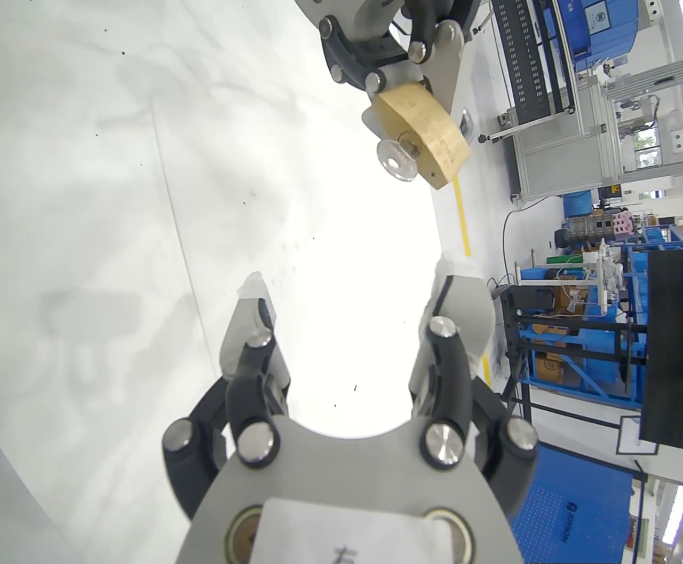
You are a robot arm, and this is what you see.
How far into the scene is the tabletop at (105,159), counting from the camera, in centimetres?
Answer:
19
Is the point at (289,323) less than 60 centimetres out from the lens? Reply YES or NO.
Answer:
YES
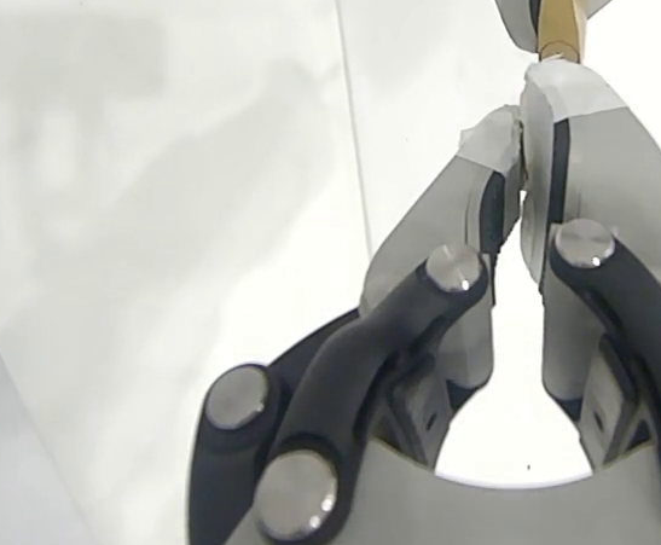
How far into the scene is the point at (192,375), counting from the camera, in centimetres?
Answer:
32
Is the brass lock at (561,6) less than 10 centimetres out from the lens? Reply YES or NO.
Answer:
NO
